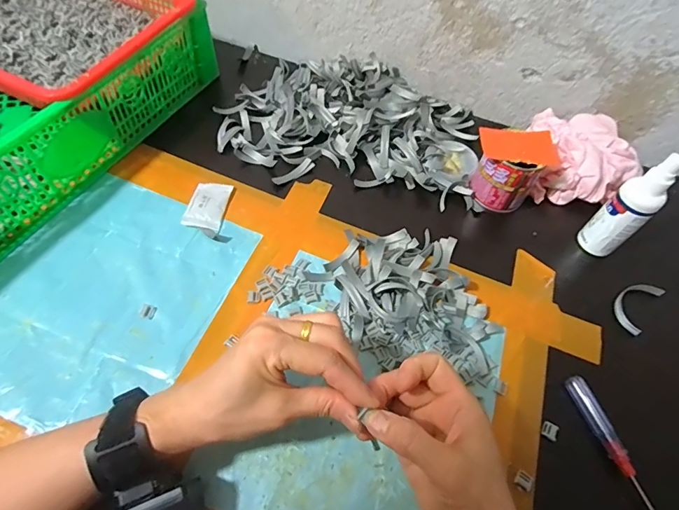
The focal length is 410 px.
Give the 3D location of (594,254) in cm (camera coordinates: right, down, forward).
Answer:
(28.4, 0.0, 46.0)

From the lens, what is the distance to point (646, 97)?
49.3cm

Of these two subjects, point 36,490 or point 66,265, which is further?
point 66,265

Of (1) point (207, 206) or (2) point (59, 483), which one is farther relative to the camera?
(1) point (207, 206)

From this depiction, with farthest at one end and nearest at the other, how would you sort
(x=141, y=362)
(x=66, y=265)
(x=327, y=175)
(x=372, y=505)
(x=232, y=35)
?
(x=232, y=35) > (x=327, y=175) > (x=66, y=265) > (x=141, y=362) > (x=372, y=505)

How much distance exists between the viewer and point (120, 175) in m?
0.476

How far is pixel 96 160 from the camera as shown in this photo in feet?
1.545

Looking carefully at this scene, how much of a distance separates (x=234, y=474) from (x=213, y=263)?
19.6 cm

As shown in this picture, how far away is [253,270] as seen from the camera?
1.365 feet

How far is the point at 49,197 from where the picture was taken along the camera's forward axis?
0.437 metres

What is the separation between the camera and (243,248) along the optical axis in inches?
17.07

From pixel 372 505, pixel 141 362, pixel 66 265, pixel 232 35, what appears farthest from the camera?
pixel 232 35

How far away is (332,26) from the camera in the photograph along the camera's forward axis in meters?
0.569

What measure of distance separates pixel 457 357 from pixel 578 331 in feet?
0.436

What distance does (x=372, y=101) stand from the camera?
1.743ft

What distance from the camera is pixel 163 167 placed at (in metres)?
0.491

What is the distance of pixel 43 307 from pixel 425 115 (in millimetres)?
467

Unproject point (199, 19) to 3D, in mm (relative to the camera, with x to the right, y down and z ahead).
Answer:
(-174, -292, 514)

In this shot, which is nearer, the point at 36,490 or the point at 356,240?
the point at 36,490

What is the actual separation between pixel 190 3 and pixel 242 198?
242 millimetres

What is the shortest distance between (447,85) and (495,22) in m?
0.098

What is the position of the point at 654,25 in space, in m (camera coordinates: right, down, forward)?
(0.335, -0.244, 0.439)

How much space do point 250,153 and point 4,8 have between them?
1.220 feet
